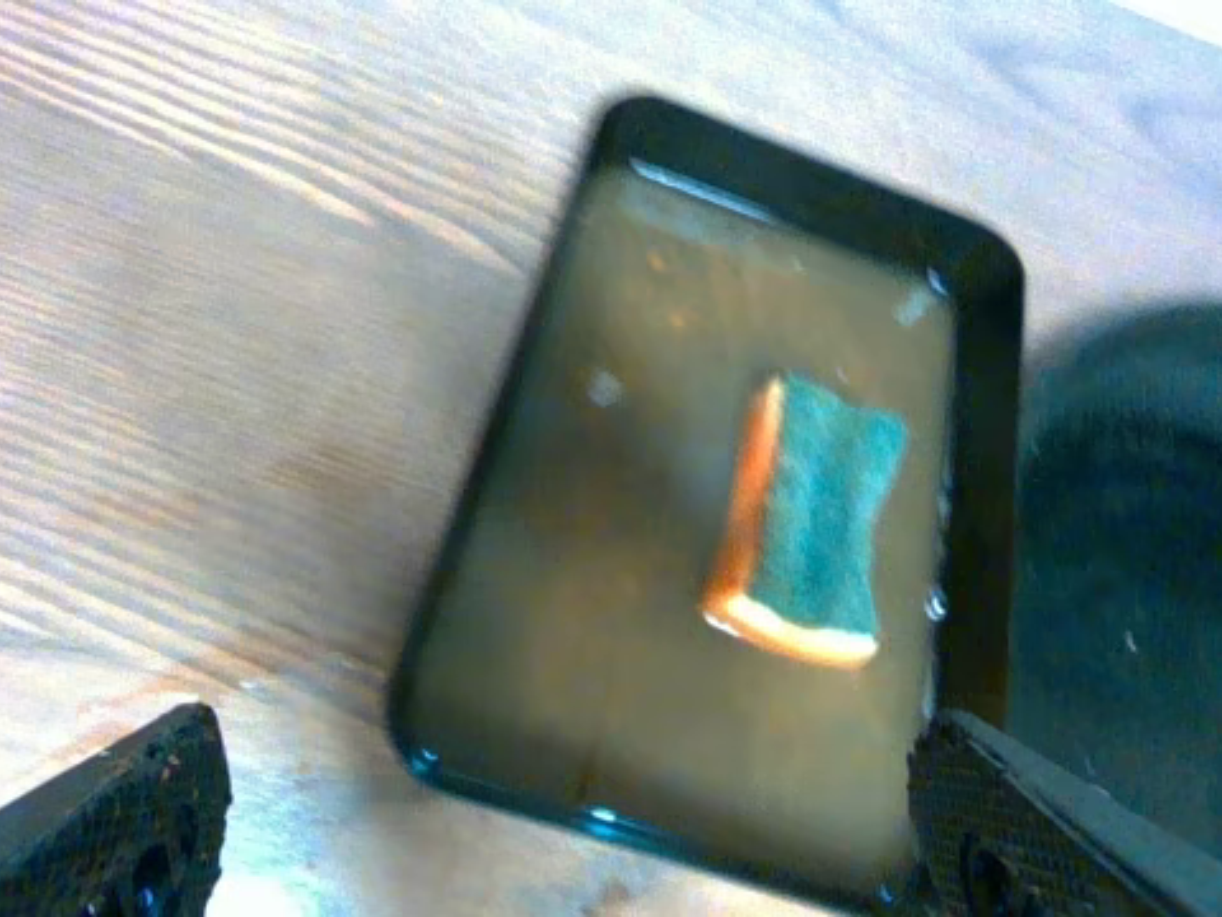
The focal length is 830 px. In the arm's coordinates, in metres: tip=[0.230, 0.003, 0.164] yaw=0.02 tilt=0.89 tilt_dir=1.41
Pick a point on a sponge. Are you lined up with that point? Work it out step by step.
Sponge: pixel (813, 518)
Going straight down, the gripper lands at: (444, 793)
Offset right in the picture ≈ 0.117 m
Offset up in the picture ≈ 0.088 m
Picture right, in the arm's axes = (cos(yaw), sin(yaw)) = (cos(0.02), sin(0.02)) = (1.000, 0.020)
Picture up, in the arm's axes = (-sin(yaw), cos(yaw)) = (-0.020, 1.000)
Move = offset right * picture right + offset up * picture up = 0.117 * (1.000, 0.020) + 0.088 * (-0.020, 1.000) = (0.115, 0.090) m
Target = tip + move = (0.230, 0.003) + (0.115, 0.090) = (0.345, 0.093) m
Length of the move = sqrt(0.115^2 + 0.090^2) = 0.146 m
Lined up (within 0.02 m)? 0.146 >= 0.02, so no
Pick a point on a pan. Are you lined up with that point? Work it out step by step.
Pan: pixel (591, 587)
Going straight down, the gripper lands at: (444, 793)
Offset right in the picture ≈ 0.045 m
Offset up in the picture ≈ 0.066 m
Picture right, in the arm's axes = (cos(yaw), sin(yaw)) = (cos(0.02), sin(0.02)) = (1.000, 0.020)
Picture up, in the arm's axes = (-sin(yaw), cos(yaw)) = (-0.020, 1.000)
Move = offset right * picture right + offset up * picture up = 0.045 * (1.000, 0.020) + 0.066 * (-0.020, 1.000) = (0.044, 0.067) m
Target = tip + move = (0.230, 0.003) + (0.044, 0.067) = (0.274, 0.070) m
Length of the move = sqrt(0.044^2 + 0.067^2) = 0.080 m
Lined up (within 0.02 m)? 0.080 >= 0.02, so no
